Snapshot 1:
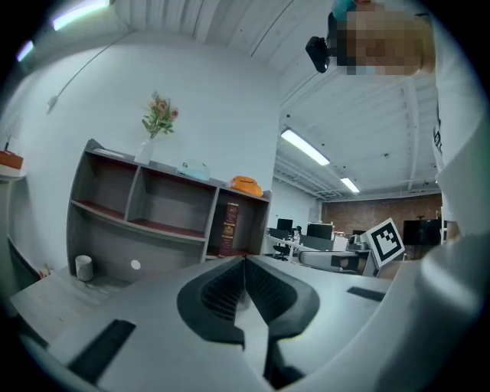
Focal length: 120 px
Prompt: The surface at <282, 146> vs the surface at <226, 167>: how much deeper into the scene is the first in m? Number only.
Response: 1.879

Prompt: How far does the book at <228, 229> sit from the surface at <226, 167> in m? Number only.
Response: 0.344

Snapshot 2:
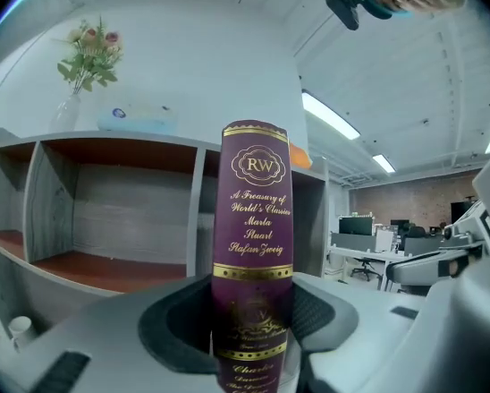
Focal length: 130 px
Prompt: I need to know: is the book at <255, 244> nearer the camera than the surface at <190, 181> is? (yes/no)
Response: yes

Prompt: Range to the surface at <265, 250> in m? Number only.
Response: 0.074

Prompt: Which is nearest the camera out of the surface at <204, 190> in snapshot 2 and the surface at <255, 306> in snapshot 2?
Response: surface at <255, 306> in snapshot 2

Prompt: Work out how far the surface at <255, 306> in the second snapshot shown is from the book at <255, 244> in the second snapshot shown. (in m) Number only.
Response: 0.039

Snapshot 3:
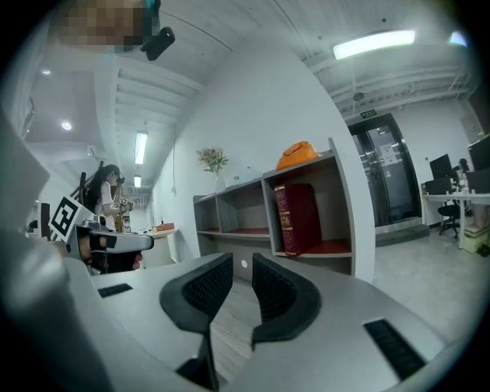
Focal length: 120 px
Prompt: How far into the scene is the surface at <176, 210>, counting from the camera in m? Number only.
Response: 1.559

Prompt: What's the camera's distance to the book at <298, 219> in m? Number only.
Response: 0.349

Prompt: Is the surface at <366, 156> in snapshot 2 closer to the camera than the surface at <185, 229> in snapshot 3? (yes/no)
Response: no

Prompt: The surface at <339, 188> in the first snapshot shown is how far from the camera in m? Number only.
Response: 3.805

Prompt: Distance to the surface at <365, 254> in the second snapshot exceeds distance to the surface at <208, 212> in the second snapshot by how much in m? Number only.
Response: 1.195

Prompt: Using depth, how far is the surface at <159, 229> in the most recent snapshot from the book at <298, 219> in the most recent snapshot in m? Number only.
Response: 1.578

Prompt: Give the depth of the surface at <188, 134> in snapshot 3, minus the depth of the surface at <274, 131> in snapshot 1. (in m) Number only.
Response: 0.509

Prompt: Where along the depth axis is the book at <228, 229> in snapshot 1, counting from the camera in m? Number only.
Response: 0.430

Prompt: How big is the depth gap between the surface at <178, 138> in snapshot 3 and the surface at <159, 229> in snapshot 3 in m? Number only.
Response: 0.353

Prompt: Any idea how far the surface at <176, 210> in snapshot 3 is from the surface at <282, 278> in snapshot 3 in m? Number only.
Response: 1.812

